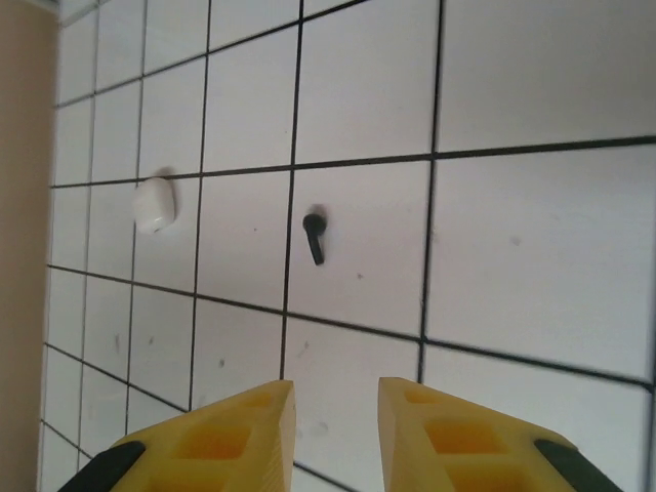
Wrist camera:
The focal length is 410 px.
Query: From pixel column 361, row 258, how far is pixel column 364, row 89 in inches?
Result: 4.0 inches
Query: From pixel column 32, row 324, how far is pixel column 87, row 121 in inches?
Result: 11.7 inches
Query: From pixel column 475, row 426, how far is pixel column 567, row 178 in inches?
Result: 6.0 inches
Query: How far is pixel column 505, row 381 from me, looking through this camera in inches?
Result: 7.7 inches
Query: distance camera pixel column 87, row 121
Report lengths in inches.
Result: 17.9 inches
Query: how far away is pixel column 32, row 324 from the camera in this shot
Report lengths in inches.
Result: 21.7 inches
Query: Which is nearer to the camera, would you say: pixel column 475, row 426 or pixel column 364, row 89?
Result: pixel column 475, row 426
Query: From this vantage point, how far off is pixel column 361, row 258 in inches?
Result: 9.6 inches
